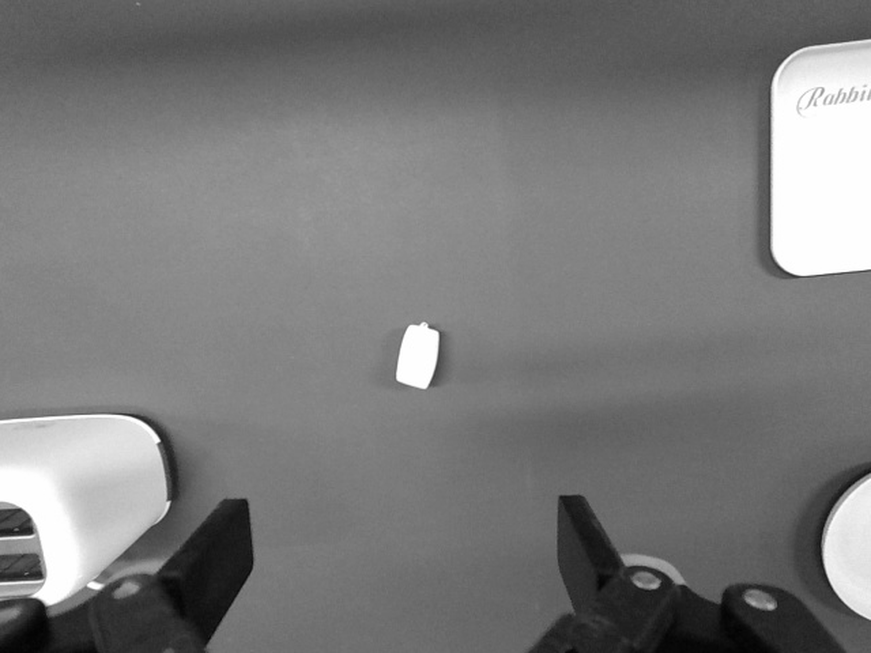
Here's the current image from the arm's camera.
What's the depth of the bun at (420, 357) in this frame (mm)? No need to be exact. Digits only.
559
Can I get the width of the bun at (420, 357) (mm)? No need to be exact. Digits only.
43
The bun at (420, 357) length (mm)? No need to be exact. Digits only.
70
